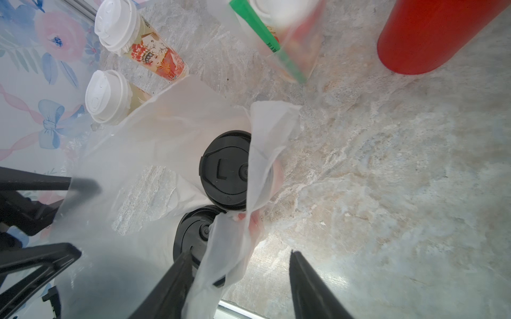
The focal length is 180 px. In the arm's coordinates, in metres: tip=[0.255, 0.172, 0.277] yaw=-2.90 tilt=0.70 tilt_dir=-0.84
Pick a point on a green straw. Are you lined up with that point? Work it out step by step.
Green straw: at (245, 13)
Where the gripper would land if lowered straight down: (296, 208)
Gap right in the image ≈ -0.019 m
Gap up in the image ≈ 0.191 m
Image right, in the arm's axes = (cos(yaw), sin(yaw)) = (cos(-2.90), sin(-2.90)) = (-0.971, -0.239)
Image up, in the arm's axes = (-sin(yaw), cos(yaw)) = (0.239, -0.971)
Move = gap right × image right + gap up × image up = -0.019 × (-0.971, -0.239) + 0.191 × (0.239, -0.971) = (0.064, -0.181) m
Goal = tip + move = (0.255, 0.172) + (0.064, -0.181) = (0.319, -0.009) m
Length of the move = √(0.064² + (-0.181)²) = 0.192 m
Lined up (within 0.02 m)? 0.192 ≥ 0.02, so no
